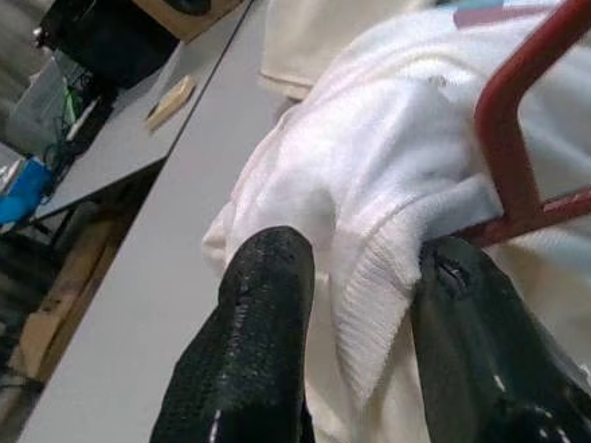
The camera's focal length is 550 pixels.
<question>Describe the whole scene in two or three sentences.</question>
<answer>Two black gripper fingers reach in from the bottom of the view, with bunched white knitted fabric between them. The fabric lies on a grey tabletop, and a dark red bar or frame comes in from the right. In the blurry background at the upper left are another table surface, dark equipment, cables and a bright blue item.</answer>
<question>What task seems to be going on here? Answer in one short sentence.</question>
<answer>A gripper seems to be handling a piece of white fabric on a table.</answer>
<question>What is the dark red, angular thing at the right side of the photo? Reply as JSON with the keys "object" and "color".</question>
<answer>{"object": "bent bar or frame", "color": "dark red"}</answer>
<question>What is the depth value of the spot at (x=490, y=243)? Round it.</question>
<answer>4 inches</answer>
<question>Quick sanity check: the garment seen at (x=390, y=175) more than 6.2 inches out from the camera?</question>
<answer>no</answer>
<question>How much distance separates the camera from the spot at (x=375, y=352)? Round it.</question>
<answer>4 inches</answer>
<question>Between the spot at (x=400, y=58) and the spot at (x=124, y=255), which is at greater depth?</question>
<answer>the spot at (x=124, y=255)</answer>
